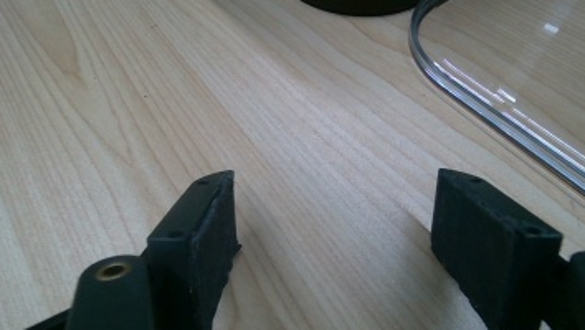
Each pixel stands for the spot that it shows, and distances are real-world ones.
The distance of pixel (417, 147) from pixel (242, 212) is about 0.063 metres.
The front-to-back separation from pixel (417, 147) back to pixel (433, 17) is 0.035 metres.
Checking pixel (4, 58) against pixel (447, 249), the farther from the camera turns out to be pixel (4, 58).
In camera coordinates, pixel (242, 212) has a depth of 0.113 metres.
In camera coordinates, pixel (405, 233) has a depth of 0.107 metres.
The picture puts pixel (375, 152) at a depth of 0.122 metres.
